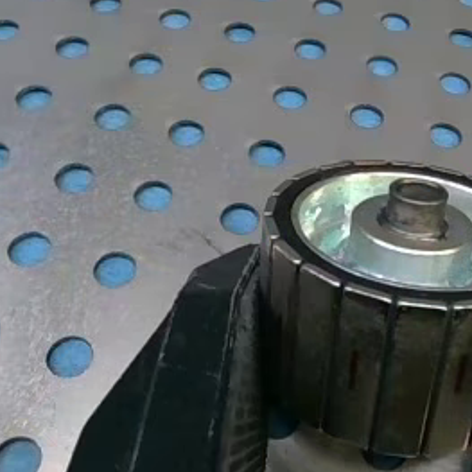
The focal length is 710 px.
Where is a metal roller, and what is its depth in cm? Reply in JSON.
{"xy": [410, 282], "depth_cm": 8.0}
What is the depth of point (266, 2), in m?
0.173
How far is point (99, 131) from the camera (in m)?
0.140
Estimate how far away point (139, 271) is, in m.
0.120
